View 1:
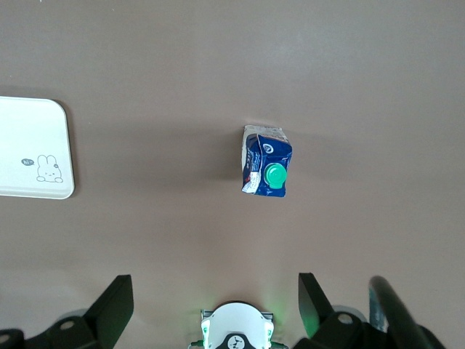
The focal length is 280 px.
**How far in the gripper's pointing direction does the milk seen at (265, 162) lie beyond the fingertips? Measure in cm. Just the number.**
24

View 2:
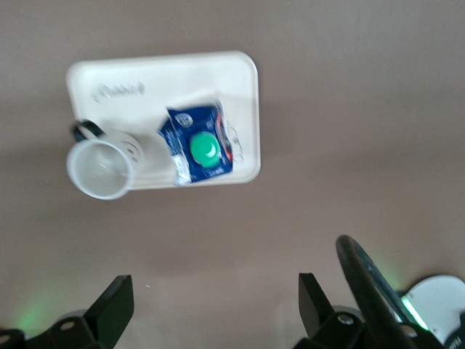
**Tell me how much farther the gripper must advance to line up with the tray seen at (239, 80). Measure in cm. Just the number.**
32

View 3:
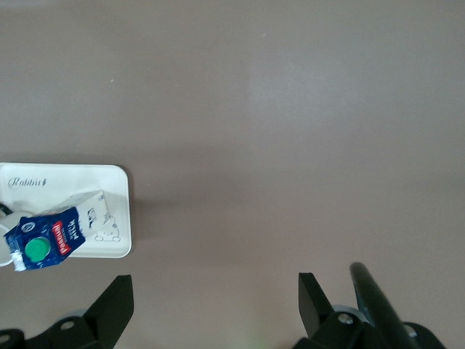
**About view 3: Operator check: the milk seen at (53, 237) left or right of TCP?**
left

